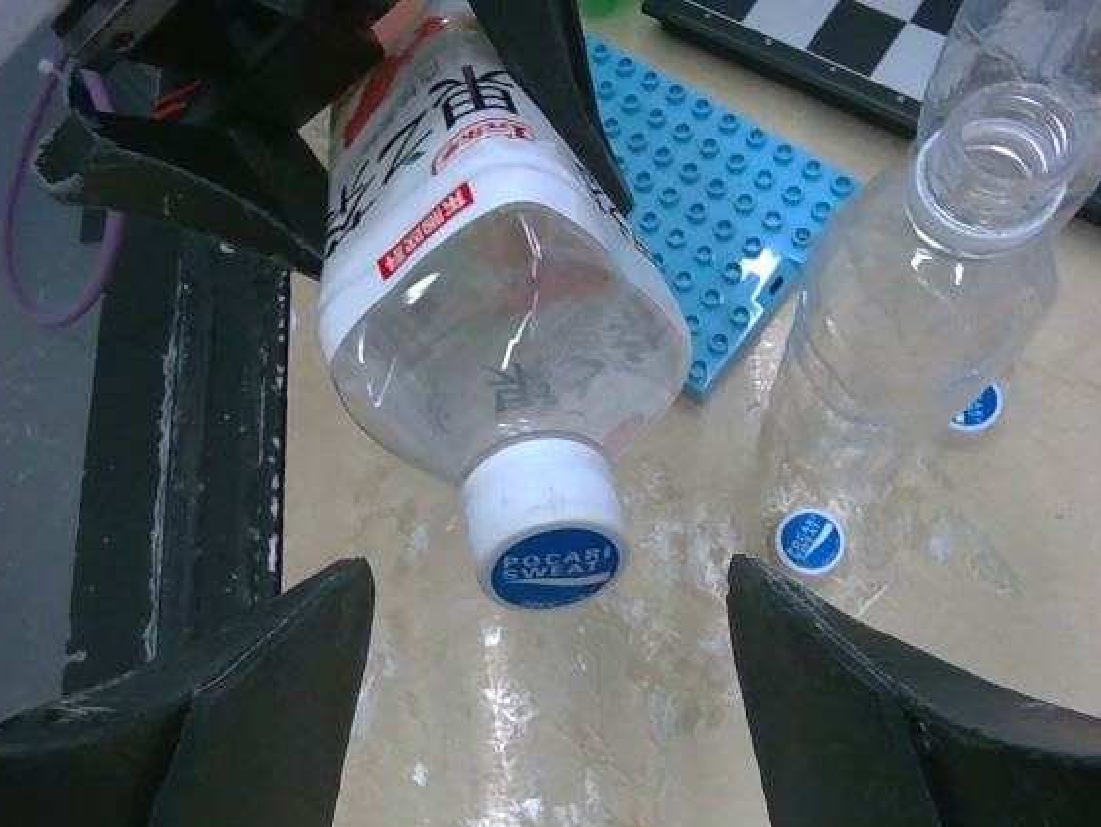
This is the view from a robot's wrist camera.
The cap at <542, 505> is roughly 3 cm across.
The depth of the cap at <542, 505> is 14 cm.
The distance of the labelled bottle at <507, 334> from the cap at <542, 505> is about 4 cm.
